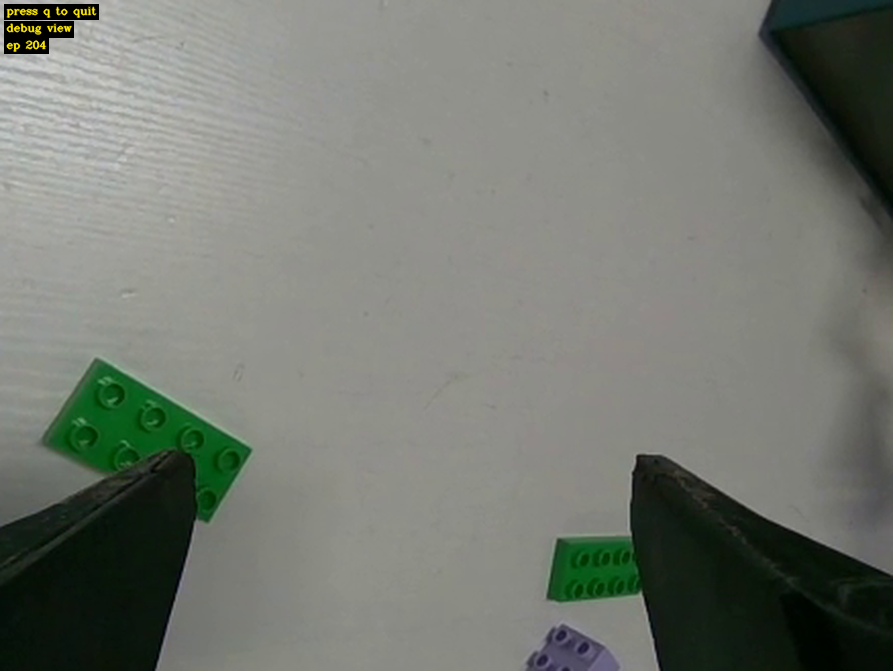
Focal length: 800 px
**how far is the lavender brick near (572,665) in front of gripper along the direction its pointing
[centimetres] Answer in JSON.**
{"result_cm": 6.2}

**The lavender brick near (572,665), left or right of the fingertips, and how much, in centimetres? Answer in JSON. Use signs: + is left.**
{"left_cm": -7.2}

